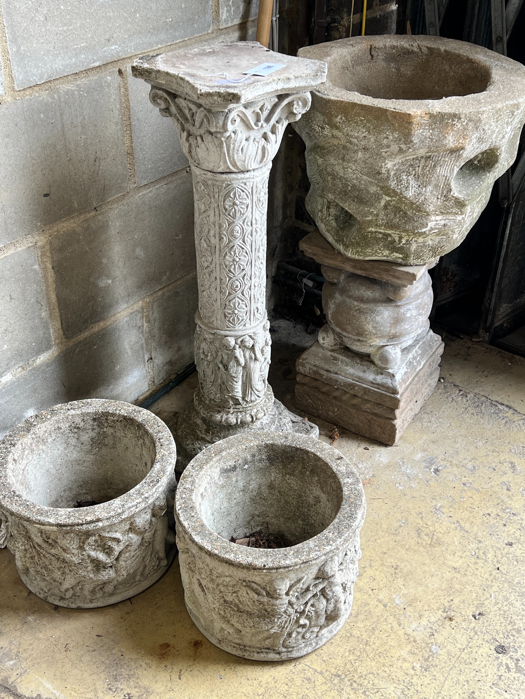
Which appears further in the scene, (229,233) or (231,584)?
(229,233)

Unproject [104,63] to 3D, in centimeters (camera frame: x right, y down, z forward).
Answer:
(-56, -102, 255)

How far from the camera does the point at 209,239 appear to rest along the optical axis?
8.39ft

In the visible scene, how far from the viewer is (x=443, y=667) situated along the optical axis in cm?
230

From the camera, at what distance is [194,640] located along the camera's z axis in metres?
2.39

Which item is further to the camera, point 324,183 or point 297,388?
point 297,388

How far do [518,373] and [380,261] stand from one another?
119cm

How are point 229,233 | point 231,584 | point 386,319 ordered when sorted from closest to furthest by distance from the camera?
point 231,584 < point 229,233 < point 386,319

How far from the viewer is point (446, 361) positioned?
12.1 feet

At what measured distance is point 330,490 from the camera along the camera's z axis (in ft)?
7.95

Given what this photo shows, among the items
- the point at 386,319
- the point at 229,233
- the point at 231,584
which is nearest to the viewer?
the point at 231,584

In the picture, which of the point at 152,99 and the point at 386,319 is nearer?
the point at 152,99

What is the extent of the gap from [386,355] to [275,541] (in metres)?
0.93

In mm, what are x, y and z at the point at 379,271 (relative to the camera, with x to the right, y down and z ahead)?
(469, -312, 2875)

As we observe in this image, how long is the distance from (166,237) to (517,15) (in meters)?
1.83

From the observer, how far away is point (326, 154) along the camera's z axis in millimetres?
2652

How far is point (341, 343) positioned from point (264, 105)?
1229 millimetres

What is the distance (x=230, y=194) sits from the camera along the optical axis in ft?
8.02

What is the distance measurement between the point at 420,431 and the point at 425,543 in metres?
0.65

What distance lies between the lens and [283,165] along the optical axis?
3615mm

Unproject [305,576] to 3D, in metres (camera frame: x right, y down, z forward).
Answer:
(0.13, 0.67, 2.12)

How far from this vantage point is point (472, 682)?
7.41 ft

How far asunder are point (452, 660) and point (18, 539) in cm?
146
